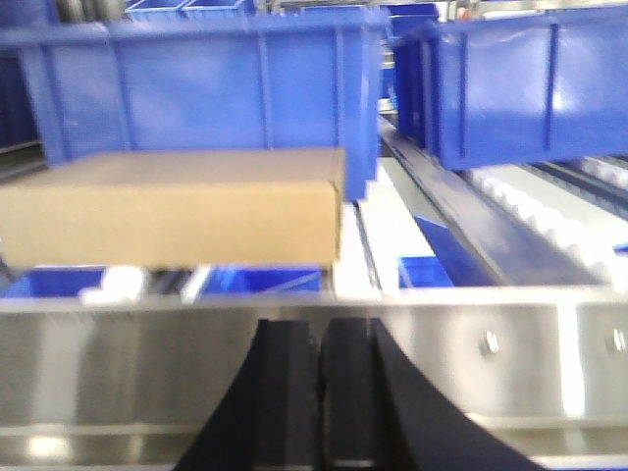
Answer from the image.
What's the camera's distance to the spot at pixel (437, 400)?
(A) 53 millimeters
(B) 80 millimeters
(B) 80 millimeters
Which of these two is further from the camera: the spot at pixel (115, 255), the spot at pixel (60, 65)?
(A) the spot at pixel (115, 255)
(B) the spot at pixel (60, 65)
(B) the spot at pixel (60, 65)
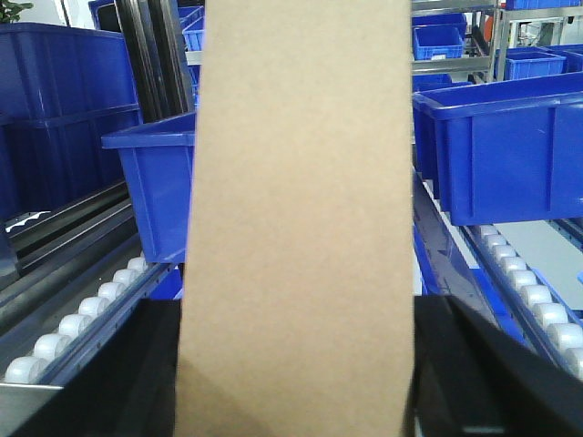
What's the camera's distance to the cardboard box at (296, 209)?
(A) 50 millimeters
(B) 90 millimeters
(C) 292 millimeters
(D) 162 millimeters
(B) 90 millimeters
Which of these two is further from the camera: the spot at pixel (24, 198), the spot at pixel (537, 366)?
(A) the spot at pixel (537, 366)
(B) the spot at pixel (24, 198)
(B) the spot at pixel (24, 198)
